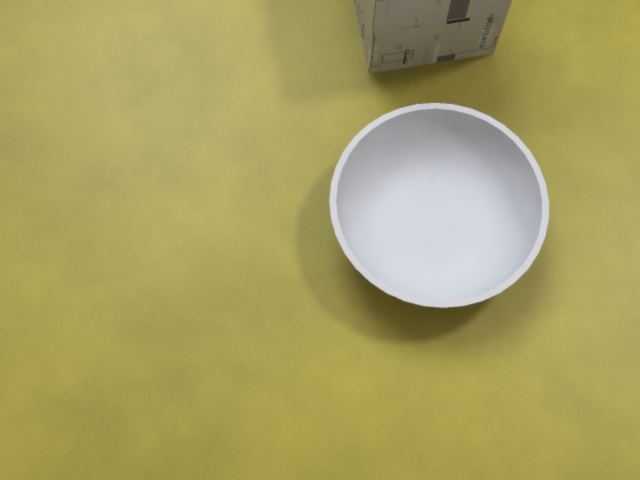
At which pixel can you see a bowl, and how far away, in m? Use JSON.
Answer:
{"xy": [439, 205], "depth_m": 0.431}

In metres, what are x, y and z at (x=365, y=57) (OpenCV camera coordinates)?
(0.023, -0.094, 0.461)

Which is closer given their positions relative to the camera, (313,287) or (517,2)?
(313,287)

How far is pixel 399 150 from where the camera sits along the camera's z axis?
43.3 centimetres

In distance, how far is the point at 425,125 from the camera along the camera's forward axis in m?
0.428

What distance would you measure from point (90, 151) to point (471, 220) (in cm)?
19.0

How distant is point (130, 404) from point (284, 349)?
0.073 m

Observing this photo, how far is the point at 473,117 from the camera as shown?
0.420 metres

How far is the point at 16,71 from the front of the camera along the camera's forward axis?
45.9 cm

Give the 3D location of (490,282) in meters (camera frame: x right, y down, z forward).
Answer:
(0.077, 0.019, 0.405)

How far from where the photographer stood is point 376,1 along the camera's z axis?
0.397 m

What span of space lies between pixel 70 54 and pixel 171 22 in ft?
0.179

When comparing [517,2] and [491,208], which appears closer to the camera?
[491,208]

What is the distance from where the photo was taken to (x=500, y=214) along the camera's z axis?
0.426 metres

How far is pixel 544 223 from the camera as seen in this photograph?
40.1 cm

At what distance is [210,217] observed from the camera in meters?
0.433

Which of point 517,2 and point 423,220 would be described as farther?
point 517,2

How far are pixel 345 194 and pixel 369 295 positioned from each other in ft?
0.159
